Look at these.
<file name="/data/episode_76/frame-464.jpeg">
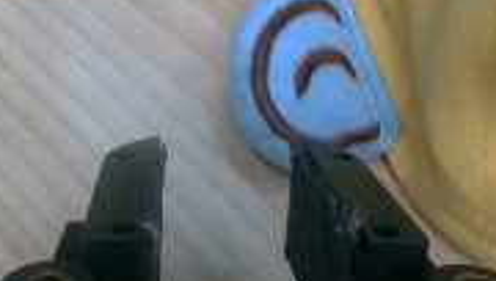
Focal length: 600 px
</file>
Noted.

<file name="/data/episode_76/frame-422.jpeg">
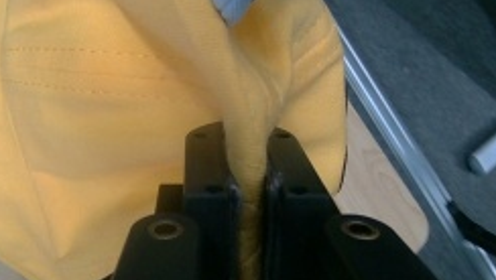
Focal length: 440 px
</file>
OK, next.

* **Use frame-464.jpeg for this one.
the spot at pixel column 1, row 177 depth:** 12.6 cm
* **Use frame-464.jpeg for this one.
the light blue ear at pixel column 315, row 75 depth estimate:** 13.5 cm
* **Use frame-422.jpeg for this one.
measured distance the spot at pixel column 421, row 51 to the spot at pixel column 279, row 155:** 154.9 cm
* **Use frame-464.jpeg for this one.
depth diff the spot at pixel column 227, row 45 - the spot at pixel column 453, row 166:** 2.8 cm
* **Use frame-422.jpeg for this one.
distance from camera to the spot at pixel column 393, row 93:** 141.6 cm
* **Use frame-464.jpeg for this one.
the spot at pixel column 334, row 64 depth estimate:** 13.7 cm
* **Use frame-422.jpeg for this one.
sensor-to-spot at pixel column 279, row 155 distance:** 9.5 cm
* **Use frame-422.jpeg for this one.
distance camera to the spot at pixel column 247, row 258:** 9.1 cm
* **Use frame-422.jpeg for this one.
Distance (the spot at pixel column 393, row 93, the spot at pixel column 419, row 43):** 23.1 cm
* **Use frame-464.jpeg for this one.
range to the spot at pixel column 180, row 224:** 13.1 cm
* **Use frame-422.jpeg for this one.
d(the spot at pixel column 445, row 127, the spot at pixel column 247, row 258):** 152.6 cm
